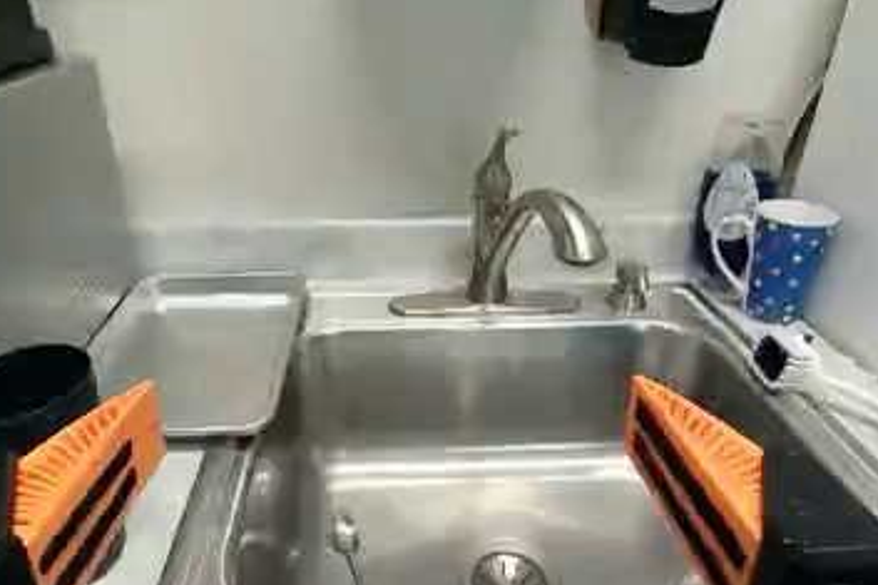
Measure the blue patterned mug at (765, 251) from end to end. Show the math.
Actual size ≈ 14.0 cm
Edges: (744, 304), (786, 200)
Apparent size = √((786 − 744)² + (304 − 200)²) = 112 px
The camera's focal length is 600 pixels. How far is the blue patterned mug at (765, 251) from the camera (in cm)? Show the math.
Depth = focal length × actual size ÷ apparent size = 600 × 14.0 ÷ 112 = 75.0 cm
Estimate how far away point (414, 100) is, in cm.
79.8
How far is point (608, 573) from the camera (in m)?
0.684
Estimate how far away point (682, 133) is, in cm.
82.9
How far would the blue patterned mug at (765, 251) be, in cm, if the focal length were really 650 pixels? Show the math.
Depth = focal length × actual size ÷ apparent size = 650 × 14.0 ÷ 112 = 81.2 cm
